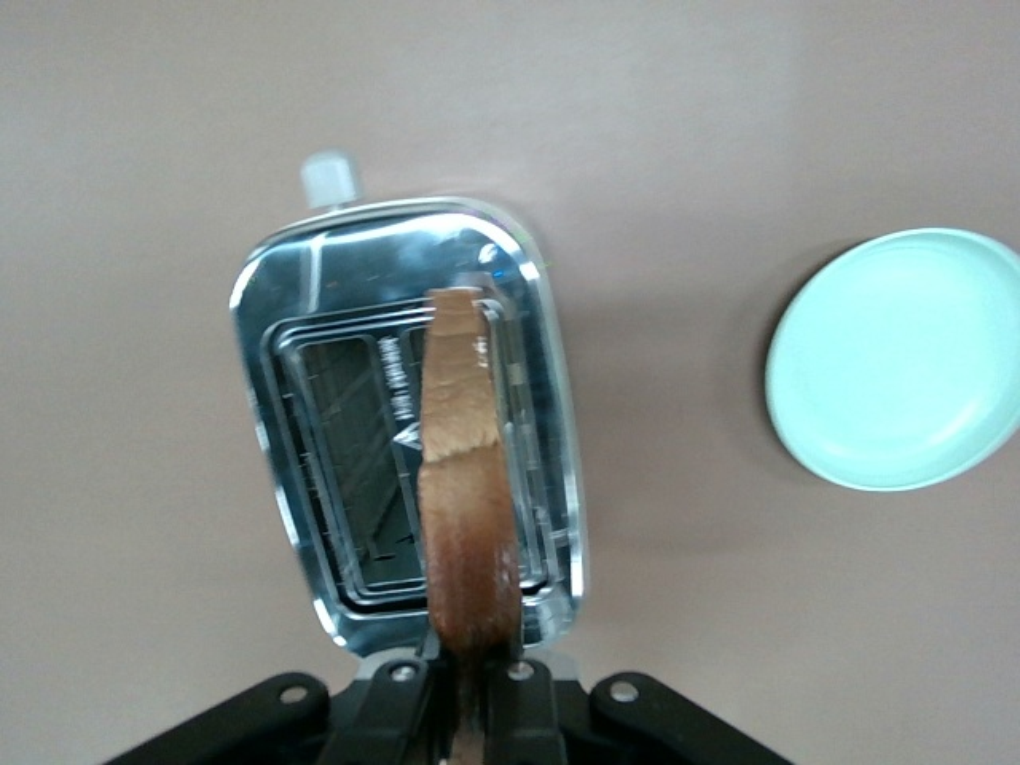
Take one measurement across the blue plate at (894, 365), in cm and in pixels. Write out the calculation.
Actual size ≈ 19.7 cm
Opposite edges: (892, 235), (892, 490)
Size in the image = 490 - 235 = 255 px
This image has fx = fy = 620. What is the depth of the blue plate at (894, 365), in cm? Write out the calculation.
Depth = focal length × actual size / size in the image = 620 × 19.7 / 255 = 47.9 cm
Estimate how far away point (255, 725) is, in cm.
10.0
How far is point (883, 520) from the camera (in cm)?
51.1
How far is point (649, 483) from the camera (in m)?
0.508
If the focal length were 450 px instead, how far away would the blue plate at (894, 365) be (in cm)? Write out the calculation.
Depth = focal length × actual size / size in the image = 450 × 19.7 / 255 = 34.8 cm
